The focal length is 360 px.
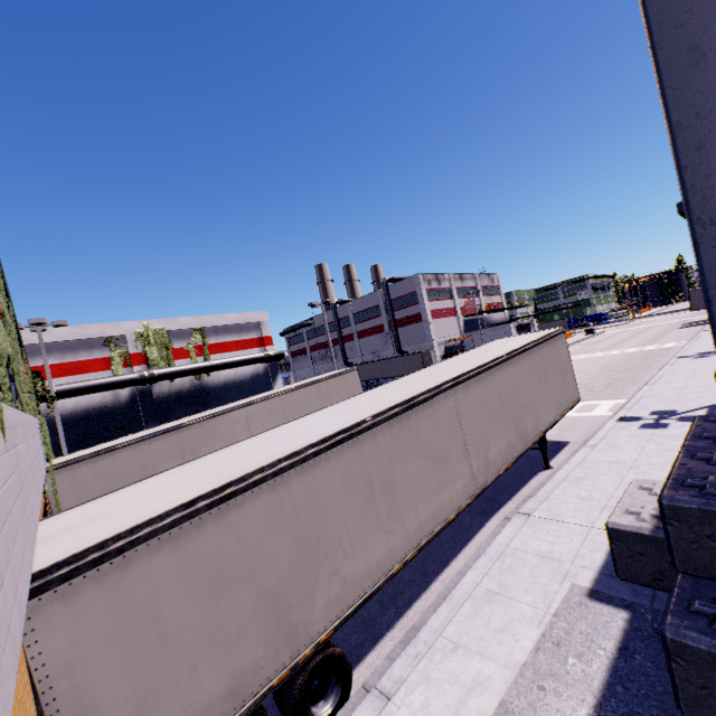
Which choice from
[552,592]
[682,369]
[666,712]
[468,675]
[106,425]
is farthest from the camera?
[106,425]

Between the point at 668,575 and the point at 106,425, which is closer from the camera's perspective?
the point at 668,575

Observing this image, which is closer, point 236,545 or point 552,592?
point 236,545

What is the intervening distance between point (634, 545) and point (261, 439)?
669cm

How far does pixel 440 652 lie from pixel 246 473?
4197 millimetres

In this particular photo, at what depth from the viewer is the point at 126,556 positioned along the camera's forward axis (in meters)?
4.02

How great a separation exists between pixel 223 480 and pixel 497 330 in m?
54.0

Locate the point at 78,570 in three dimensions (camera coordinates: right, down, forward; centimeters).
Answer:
(-291, 221, 373)

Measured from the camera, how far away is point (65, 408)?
79.6ft

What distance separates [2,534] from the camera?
2178 mm

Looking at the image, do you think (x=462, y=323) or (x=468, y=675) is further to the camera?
(x=462, y=323)

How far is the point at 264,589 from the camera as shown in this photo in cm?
494

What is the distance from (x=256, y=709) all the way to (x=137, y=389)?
2690 centimetres

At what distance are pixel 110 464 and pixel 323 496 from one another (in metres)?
12.1

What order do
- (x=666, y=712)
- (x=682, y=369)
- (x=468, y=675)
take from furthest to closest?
1. (x=682, y=369)
2. (x=468, y=675)
3. (x=666, y=712)

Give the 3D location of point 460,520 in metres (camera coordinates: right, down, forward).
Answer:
(2.71, 4.30, 9.46)

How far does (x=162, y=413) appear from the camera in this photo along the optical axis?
27984 mm

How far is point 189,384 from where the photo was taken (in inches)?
1163

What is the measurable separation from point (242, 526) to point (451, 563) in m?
5.30

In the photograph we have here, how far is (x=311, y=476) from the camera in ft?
18.6

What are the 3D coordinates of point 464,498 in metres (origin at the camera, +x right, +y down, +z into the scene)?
(2.42, 3.17, 8.09)

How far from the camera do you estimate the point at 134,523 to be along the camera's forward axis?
14.1ft

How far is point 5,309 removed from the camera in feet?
27.4
